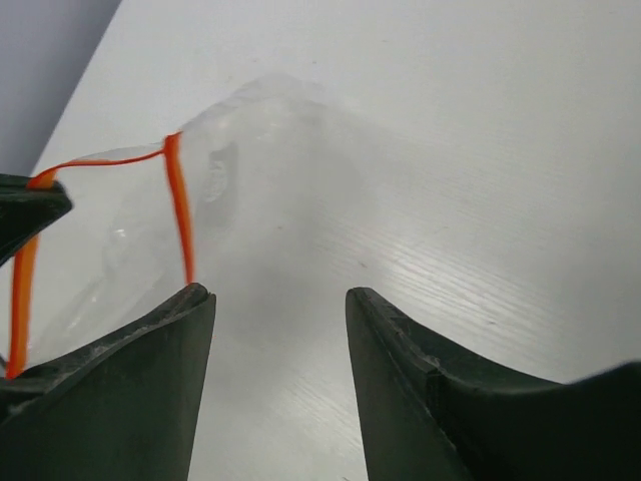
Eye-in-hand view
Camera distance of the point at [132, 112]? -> 535 millimetres
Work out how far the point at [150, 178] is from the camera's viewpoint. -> 496 millimetres
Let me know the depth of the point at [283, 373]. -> 380 millimetres
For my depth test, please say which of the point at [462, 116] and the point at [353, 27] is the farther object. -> the point at [353, 27]
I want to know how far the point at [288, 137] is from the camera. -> 437 millimetres
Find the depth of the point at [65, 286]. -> 507 millimetres
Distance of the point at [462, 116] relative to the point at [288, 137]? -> 164 millimetres
